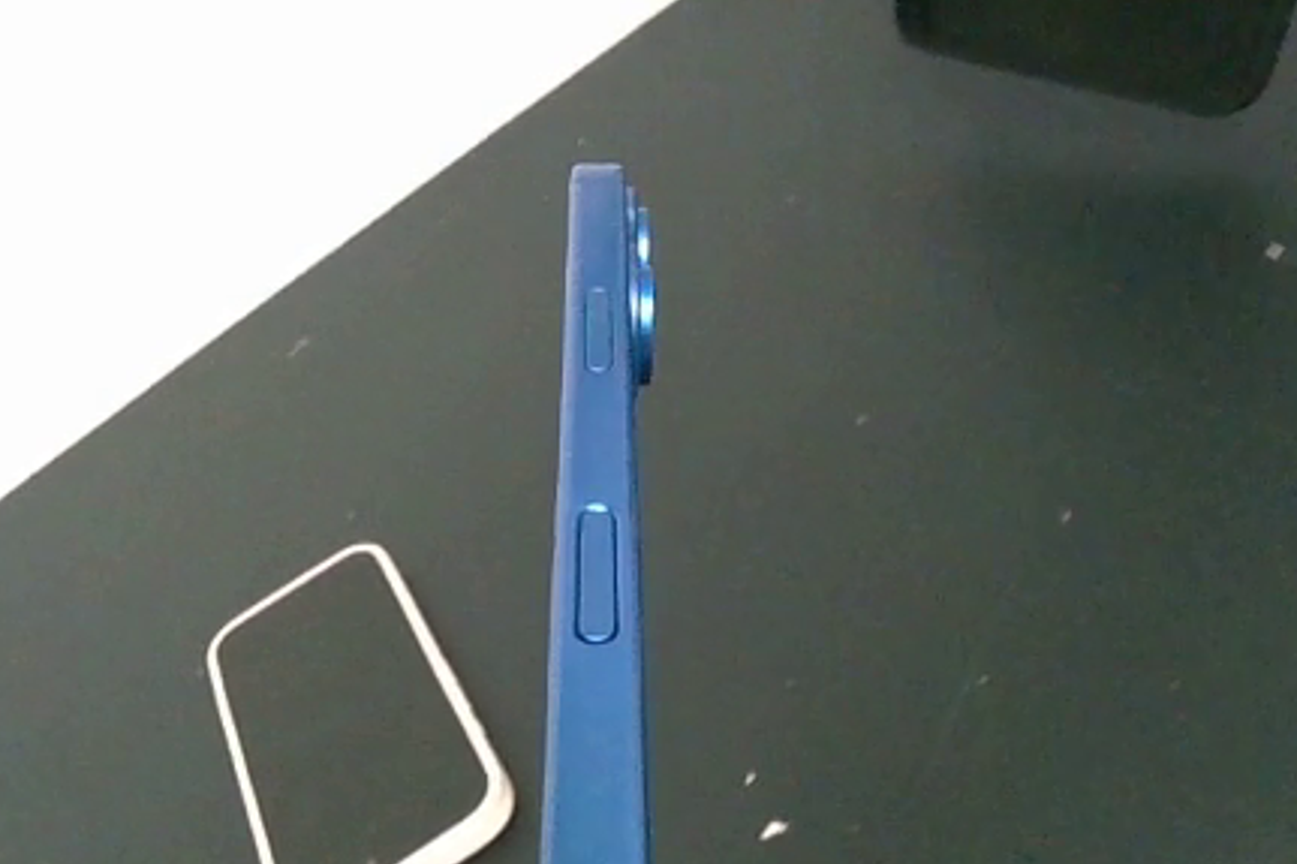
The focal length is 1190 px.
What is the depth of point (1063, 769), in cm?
28.1
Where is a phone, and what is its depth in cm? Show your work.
Pixel: (374, 784)
Edges: (242, 798), (457, 684)
Span in the image = √((457 - 242)² + (798 - 684)²) = 243 px
Actual span ≈ 7.7 cm
Distance = focal length · actual span / span in the image = 1190 · 7.7 / 243 = 37.7 cm
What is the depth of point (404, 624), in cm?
40.1
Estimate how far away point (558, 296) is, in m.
0.526
